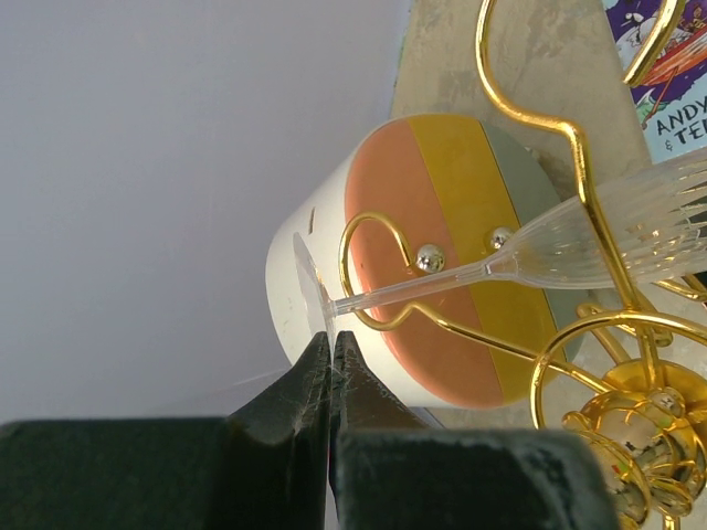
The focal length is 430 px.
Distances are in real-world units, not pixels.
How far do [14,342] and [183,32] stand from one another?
387mm

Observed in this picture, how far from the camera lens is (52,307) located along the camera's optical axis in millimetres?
483

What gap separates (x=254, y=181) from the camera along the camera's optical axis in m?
0.549

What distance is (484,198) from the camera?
0.332m

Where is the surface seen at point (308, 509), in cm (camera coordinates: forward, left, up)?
(6.7, 0.8, -3.8)

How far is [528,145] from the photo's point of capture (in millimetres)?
433

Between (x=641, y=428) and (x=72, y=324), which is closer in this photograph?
(x=641, y=428)

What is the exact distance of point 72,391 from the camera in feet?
1.784

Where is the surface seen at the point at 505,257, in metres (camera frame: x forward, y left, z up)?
(0.163, -0.056, 0.004)

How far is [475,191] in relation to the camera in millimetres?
329

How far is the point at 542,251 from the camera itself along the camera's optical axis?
15.7 centimetres

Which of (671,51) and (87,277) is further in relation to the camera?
(87,277)

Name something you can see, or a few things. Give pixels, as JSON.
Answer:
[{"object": "clear wine glass", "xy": [619, 226]}, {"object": "gold wire rack", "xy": [574, 145]}]

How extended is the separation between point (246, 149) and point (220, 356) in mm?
318

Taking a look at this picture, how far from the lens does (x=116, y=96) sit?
421 mm

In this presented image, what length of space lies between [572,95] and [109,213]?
0.488 m

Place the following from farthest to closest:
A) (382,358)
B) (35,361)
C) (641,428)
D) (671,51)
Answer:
(35,361) > (671,51) > (382,358) > (641,428)

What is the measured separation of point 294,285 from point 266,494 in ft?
0.993
